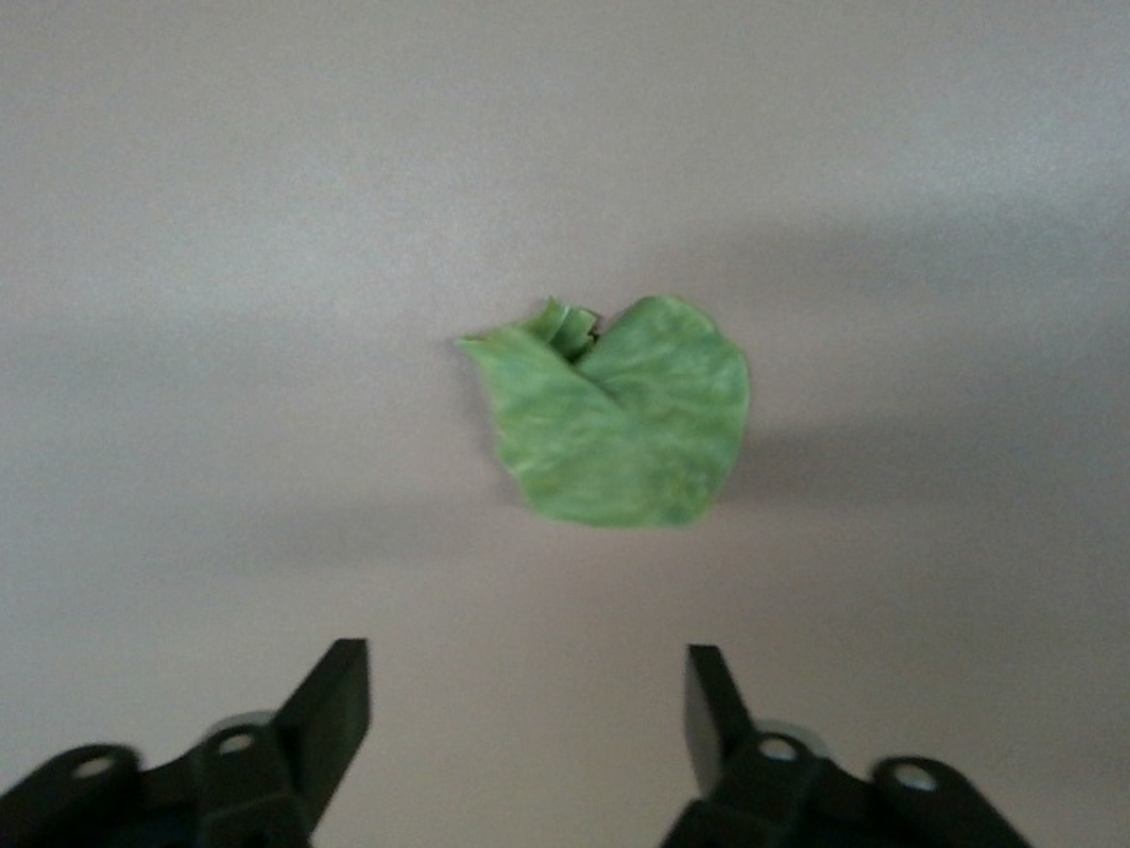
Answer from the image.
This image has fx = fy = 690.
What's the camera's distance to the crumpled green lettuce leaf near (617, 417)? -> Its depth is about 0.292m.
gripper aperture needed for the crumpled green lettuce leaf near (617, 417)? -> Roughly 0.115m.
